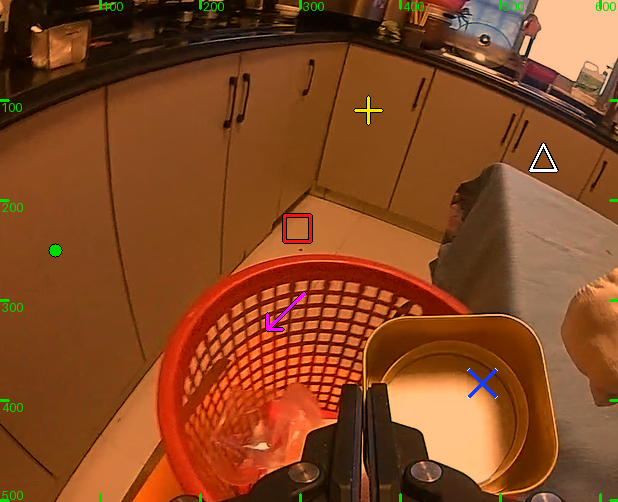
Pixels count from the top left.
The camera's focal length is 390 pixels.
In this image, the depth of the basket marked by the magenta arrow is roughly one foot.
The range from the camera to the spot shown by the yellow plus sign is five feet.
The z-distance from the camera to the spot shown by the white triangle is four feet.
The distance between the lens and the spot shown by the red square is five feet.
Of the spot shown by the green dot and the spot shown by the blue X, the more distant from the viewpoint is the spot shown by the green dot.
